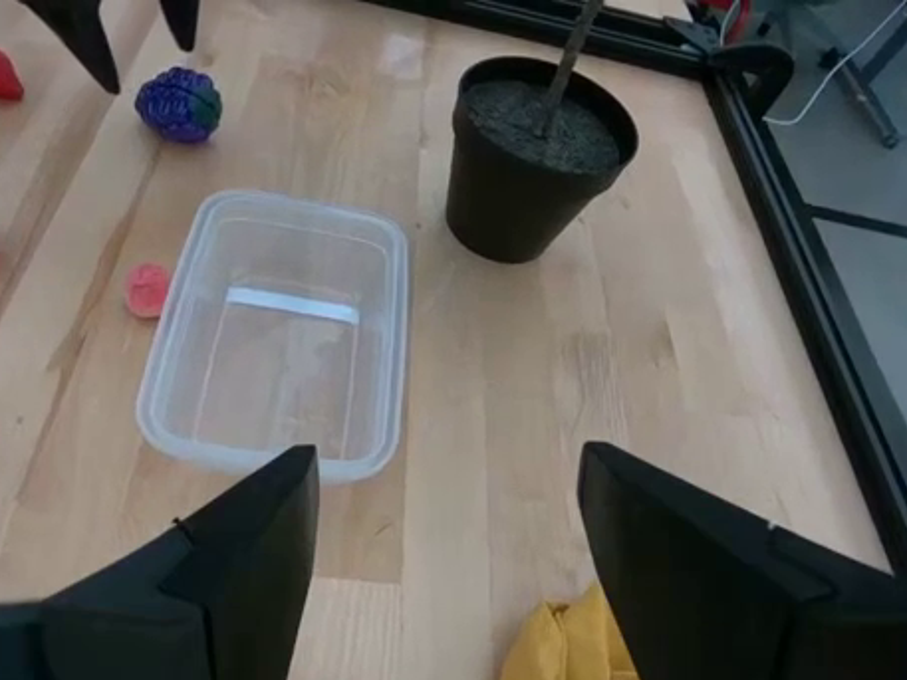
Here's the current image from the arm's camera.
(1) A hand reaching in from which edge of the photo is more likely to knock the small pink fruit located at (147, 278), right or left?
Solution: Left.
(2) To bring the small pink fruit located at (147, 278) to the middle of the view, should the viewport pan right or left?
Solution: Left.
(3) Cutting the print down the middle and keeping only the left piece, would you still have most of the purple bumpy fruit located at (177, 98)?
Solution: Yes.
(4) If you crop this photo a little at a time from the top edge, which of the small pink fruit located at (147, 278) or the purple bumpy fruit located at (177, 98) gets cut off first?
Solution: The purple bumpy fruit.
